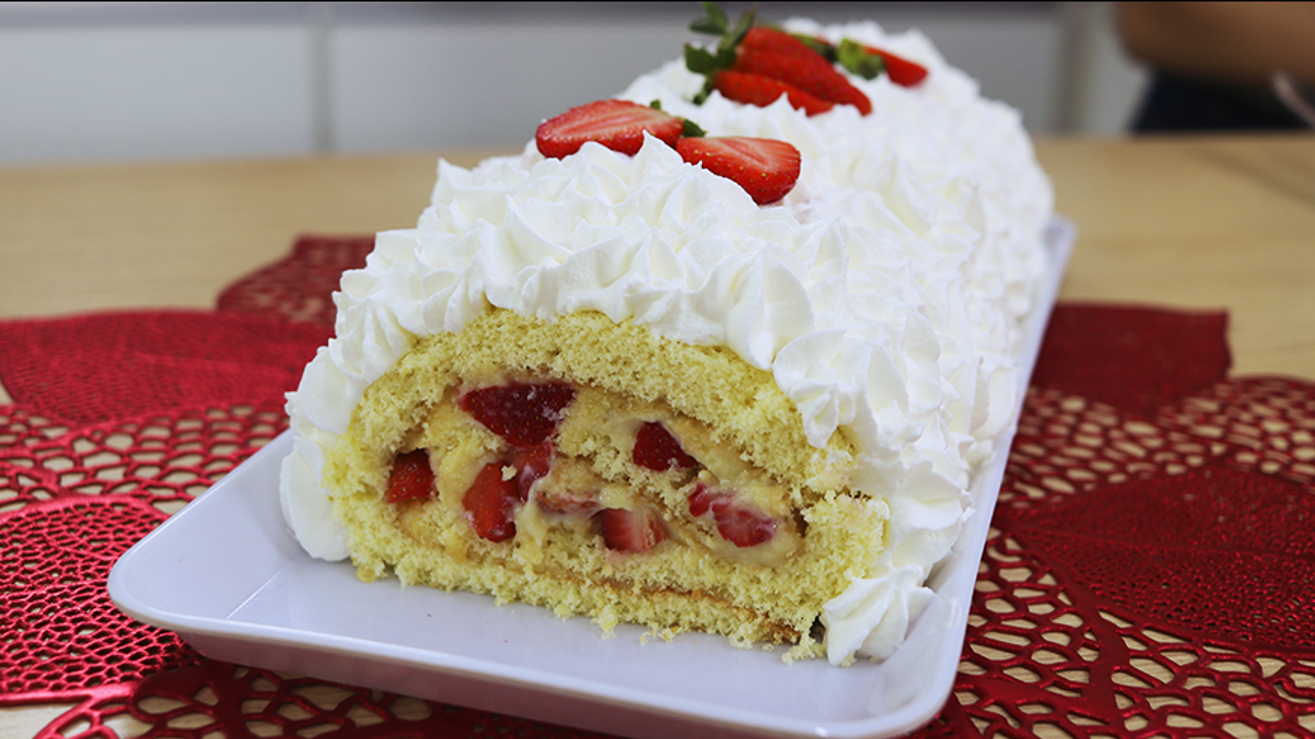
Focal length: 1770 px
I'd like the distance from the camera to the strawberry piece in filling located at (520, 410).
~36.7 cm
I'd like the distance from the camera to the golden cake crust.
~37.4 cm
I'd like the distance from the camera to the sliced strawberry located at (606, 128).
~40.5 cm
I'd like the distance from the camera to the point at (820, 342).
~34.6 cm
I'd like the distance from the camera to the point at (427, 408).
~37.0 cm
I'd like the distance from the camera to the point at (240, 399).
~46.0 cm
